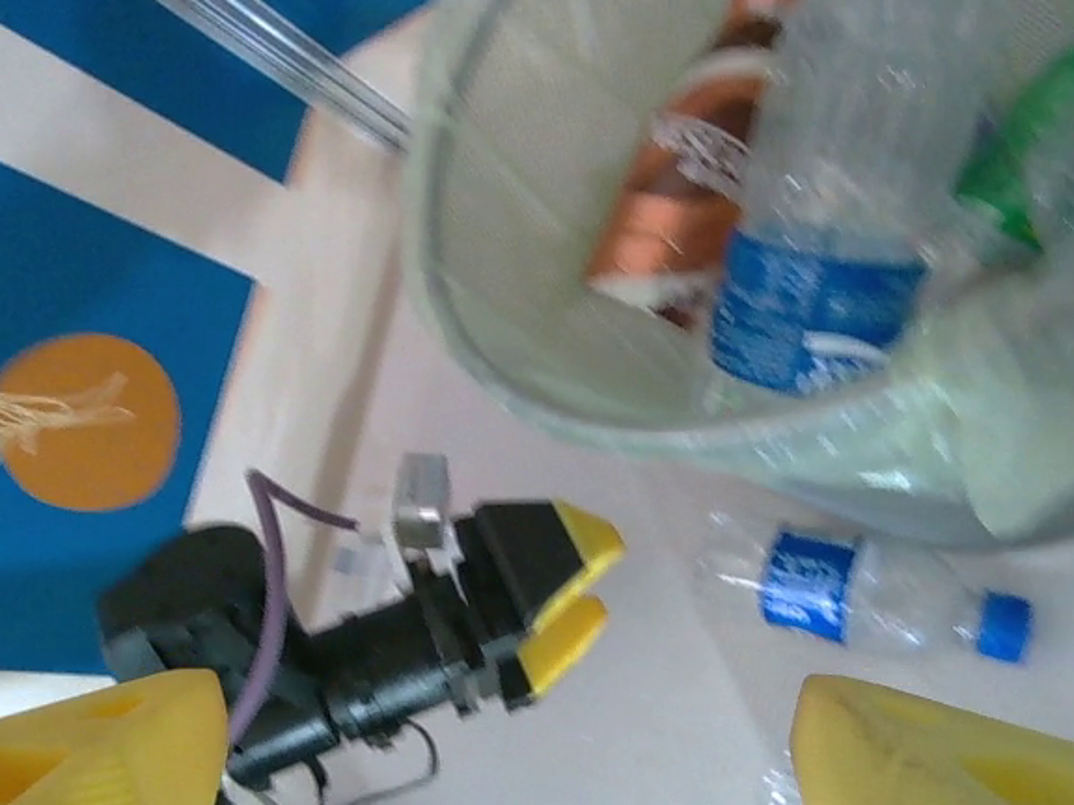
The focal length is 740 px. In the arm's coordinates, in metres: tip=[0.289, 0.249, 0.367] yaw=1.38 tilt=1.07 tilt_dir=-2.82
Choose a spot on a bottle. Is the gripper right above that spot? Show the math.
Bottle: at (873, 107)
Where the gripper would land: (1020, 744)
Offset right in the picture ~ 0.037 m (as if seen from straight overhead; perspective puts the point's pixel left of the landing spot)
Offset up in the picture ~ 0.186 m
Picture right, in the arm's axes = (cos(yaw), sin(yaw)) = (cos(1.38), sin(1.38)) = (0.190, 0.982)
Picture up, in the arm's axes = (-sin(yaw), cos(yaw)) = (-0.982, 0.190)
Move = offset right * picture right + offset up * picture up = 0.037 * (0.190, 0.982) + 0.186 * (-0.982, 0.190) = (-0.176, 0.072) m
Goal = tip + move = (0.289, 0.249) + (-0.176, 0.072) = (0.113, 0.321) m
Length of the move = sqrt((-0.176)**2 + 0.072**2) = 0.190 m
Lined up (within 0.02 m)? 0.190 >= 0.02, so no
